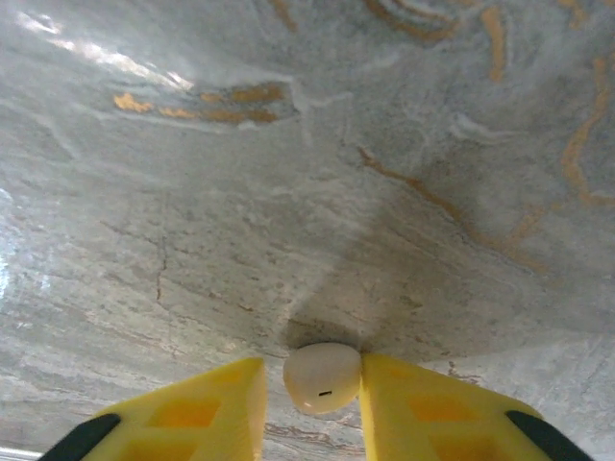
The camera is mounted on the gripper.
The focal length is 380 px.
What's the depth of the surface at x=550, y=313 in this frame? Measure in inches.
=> 3.0
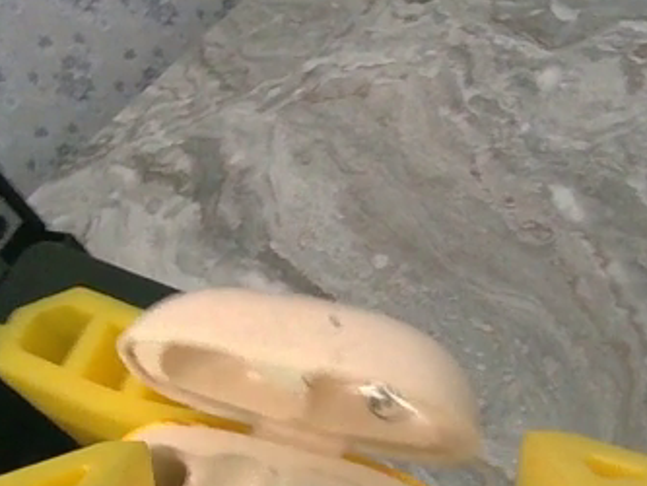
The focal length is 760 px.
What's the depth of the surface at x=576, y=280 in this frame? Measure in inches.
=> 15.7
